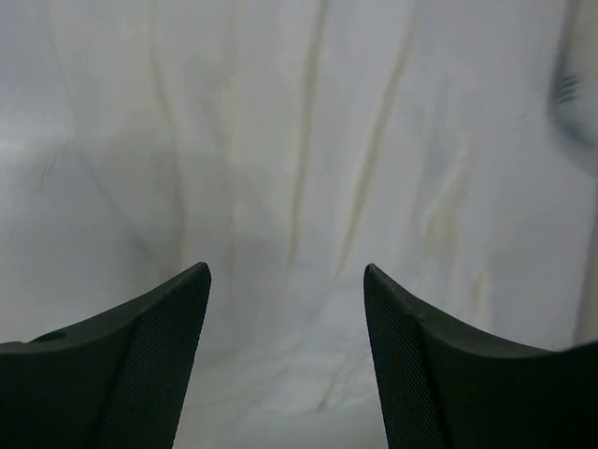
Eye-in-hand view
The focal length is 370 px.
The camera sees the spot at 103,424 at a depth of 0.071 metres.
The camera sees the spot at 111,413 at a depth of 0.073 metres.
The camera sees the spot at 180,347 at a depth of 0.114 metres.
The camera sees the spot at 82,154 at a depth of 0.206 metres.
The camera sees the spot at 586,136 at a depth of 0.515 metres.
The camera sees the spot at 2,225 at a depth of 0.189 metres.
